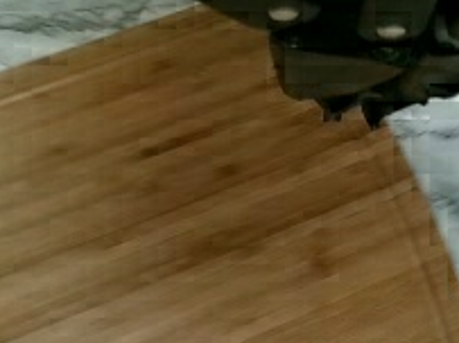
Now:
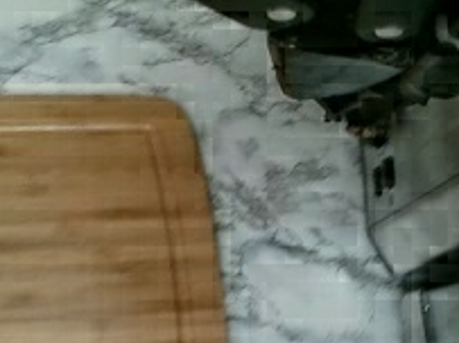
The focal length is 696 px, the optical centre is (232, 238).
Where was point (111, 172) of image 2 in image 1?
[255, 53]
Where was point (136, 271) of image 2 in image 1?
[308, 122]
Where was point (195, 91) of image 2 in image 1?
out of view
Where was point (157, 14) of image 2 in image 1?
out of view
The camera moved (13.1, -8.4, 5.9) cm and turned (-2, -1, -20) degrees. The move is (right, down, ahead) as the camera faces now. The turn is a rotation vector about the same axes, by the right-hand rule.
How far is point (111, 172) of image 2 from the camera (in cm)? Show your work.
Same point in image 1: (255, 53)
Lens distortion: small
Corrected for the turn = (255, 53) rotated by (2, 1, 20) degrees = (334, 48)
Shift in x = 334 - 111 = 223 px
Pixels from centre = 334 - 232 = 102 px
Depth = (focal length * move right - pixels from centre * move ahead) / shift = (696 * 13.1 - 102 * 5.9) / 223 = (9117.6 - 601.8) / 223 = 8515.8 / 223 = 38.2 cm
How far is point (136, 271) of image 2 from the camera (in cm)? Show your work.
Same point in image 1: (308, 122)
Lens distortion: small
Corrected for the turn = (308, 122) rotated by (2, 1, 20) degrees = (360, 133)
Shift in x = 360 - 136 = 224 px
Pixels from centre = 360 - 232 = 128 px
Depth = (focal length * move right - pixels from centre * move ahead) / shift = (696 * 13.1 - 128 * 5.9) / 224 = (9117.6 - 755.2) / 224 = 8362.4 / 224 = 37.3 cm
